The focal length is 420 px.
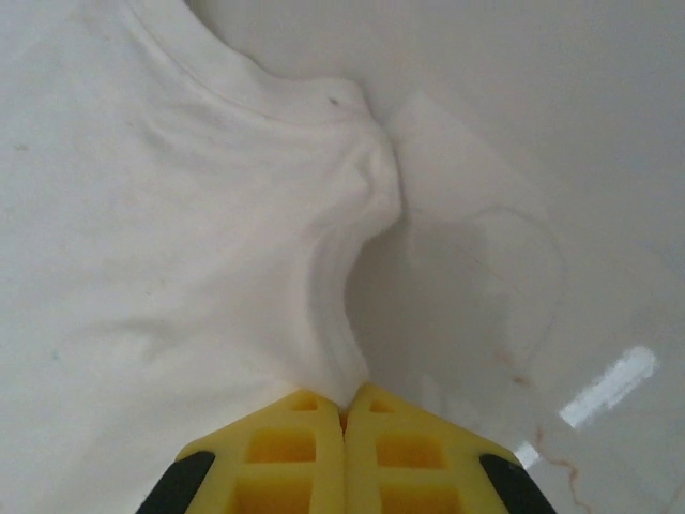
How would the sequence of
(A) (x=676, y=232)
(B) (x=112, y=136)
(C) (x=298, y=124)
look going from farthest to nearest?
(B) (x=112, y=136) → (C) (x=298, y=124) → (A) (x=676, y=232)

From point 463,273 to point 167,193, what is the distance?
0.145 m

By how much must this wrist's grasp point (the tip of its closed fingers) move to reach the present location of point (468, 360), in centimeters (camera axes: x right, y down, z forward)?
(5.2, 0.9, 8.0)

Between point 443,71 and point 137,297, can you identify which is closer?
point 443,71

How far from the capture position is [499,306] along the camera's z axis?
0.560 ft

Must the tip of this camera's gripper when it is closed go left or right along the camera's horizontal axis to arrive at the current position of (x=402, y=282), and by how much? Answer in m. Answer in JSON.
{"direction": "right", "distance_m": 0.025}

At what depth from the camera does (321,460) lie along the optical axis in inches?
2.46

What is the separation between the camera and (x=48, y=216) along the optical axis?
0.740 ft

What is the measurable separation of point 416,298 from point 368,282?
0.85 inches

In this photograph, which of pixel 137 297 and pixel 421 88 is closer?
pixel 421 88

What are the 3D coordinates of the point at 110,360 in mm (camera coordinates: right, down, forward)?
(-118, 53, 215)

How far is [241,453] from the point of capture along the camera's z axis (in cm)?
6.4

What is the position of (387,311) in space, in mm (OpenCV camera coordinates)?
(20, 23, 182)

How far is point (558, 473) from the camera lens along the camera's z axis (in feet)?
0.548

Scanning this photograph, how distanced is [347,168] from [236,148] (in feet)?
0.186

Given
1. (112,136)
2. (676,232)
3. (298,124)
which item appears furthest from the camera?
(112,136)

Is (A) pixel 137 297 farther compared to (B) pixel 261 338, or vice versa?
(A) pixel 137 297

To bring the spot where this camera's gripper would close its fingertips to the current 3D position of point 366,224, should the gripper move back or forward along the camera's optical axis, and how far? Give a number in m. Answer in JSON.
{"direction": "forward", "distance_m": 0.083}

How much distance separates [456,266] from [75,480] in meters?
0.229

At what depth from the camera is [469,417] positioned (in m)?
0.175

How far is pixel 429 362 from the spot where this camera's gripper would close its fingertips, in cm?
9.2

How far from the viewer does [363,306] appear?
0.184 metres

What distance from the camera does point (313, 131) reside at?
18.7 centimetres

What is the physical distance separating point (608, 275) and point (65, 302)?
25.9cm

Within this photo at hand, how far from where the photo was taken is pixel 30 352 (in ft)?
0.755

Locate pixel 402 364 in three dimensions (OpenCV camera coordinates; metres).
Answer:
(0.027, 0.046, 0.181)

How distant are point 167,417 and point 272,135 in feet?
0.477
